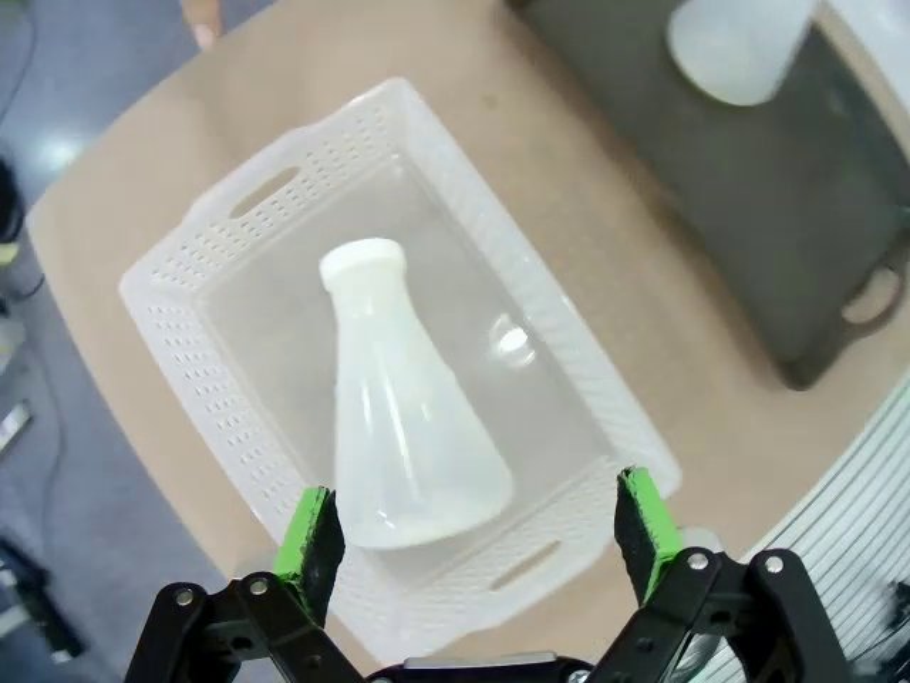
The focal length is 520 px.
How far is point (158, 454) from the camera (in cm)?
33.6
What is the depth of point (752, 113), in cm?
35.3
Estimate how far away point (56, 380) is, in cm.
117.7
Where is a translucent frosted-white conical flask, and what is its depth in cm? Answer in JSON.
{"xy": [421, 473], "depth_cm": 25.1}
